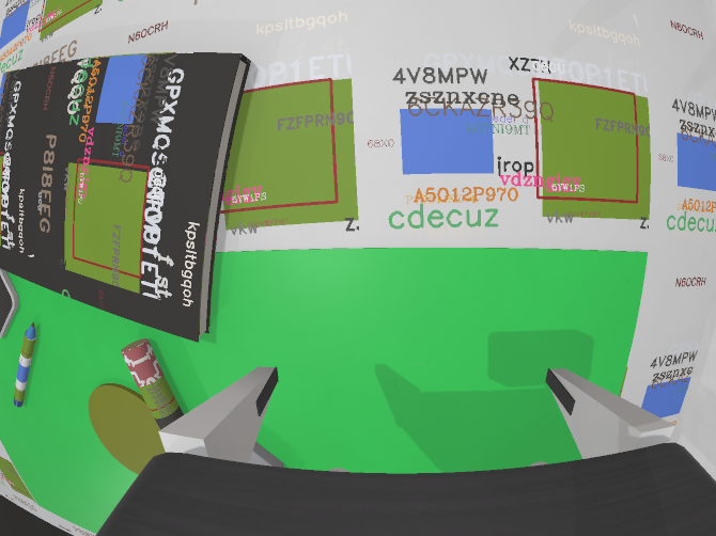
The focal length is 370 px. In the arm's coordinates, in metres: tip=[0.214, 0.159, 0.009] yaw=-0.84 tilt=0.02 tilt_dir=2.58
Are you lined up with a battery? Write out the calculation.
Battery: at (152, 382)
Going straight down, the gripper lands at: (407, 291)
Offset right in the image ≈ -0.161 m
Offset up in the image ≈ -0.060 m
Image right, in the arm's axes = (cos(yaw), sin(yaw)) = (cos(-0.84), sin(-0.84)) = (0.667, -0.745)
Image up, in the arm's axes = (-sin(yaw), cos(yaw)) = (0.745, 0.667)
Move = offset right · image right + offset up · image up = -0.161 · (0.667, -0.745) + (-0.060) · (0.745, 0.667) = (-0.152, 0.080) m
Target = tip + move = (0.214, 0.159) + (-0.152, 0.080) = (0.062, 0.239) m
Distance to move = √((-0.152)² + 0.080²) = 0.172 m
Lined up (within 0.02 m)? 0.172 ≥ 0.02, so no
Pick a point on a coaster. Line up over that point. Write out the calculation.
Coaster: at (125, 425)
Going straight down, the gripper lands at: (407, 291)
Offset right in the image ≈ -0.217 m
Offset up in the image ≈ -0.115 m
Image right, in the arm's axes = (cos(yaw), sin(yaw)) = (cos(-0.84), sin(-0.84)) = (0.667, -0.745)
Image up, in the arm's axes = (-sin(yaw), cos(yaw)) = (0.745, 0.667)
Move = offset right · image right + offset up · image up = -0.217 · (0.667, -0.745) + (-0.115) · (0.745, 0.667) = (-0.230, 0.085) m
Target = tip + move = (0.214, 0.159) + (-0.230, 0.085) = (-0.016, 0.244) m
Distance to move = √((-0.230)² + 0.085²) = 0.245 m
Lined up before the move (within 0.02 m)? 0.245 ≥ 0.02, so no
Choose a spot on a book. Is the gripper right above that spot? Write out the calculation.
Book: at (120, 180)
Going straight down, the gripper lands at: (407, 291)
Offset right in the image ≈ -0.164 m
Offset up in the image ≈ 0.067 m
Image right, in the arm's axes = (cos(yaw), sin(yaw)) = (cos(-0.84), sin(-0.84)) = (0.667, -0.745)
Image up, in the arm's axes = (-sin(yaw), cos(yaw)) = (0.745, 0.667)
Move = offset right · image right + offset up · image up = -0.164 · (0.667, -0.745) + 0.067 · (0.745, 0.667) = (-0.059, 0.167) m
Target = tip + move = (0.214, 0.159) + (-0.059, 0.167) = (0.155, 0.326) m
Distance to move = √((-0.059)² + 0.167²) = 0.177 m
Lined up (within 0.02 m)? 0.177 ≥ 0.02, so no
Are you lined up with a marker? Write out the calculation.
Marker: at (25, 365)
Going straight down, the gripper lands at: (407, 291)
Offset right in the image ≈ -0.336 m
Offset up in the image ≈ -0.075 m
Image right, in the arm's axes = (cos(yaw), sin(yaw)) = (cos(-0.84), sin(-0.84)) = (0.667, -0.745)
Image up, in the arm's axes = (-sin(yaw), cos(yaw)) = (0.745, 0.667)
Move = offset right · image right + offset up · image up = -0.336 · (0.667, -0.745) + (-0.075) · (0.745, 0.667) = (-0.280, 0.200) m
Target = tip + move = (0.214, 0.159) + (-0.280, 0.200) = (-0.066, 0.359) m
Distance to move = √((-0.280)² + 0.200²) = 0.344 m
Lined up (within 0.02 m)? 0.344 ≥ 0.02, so no
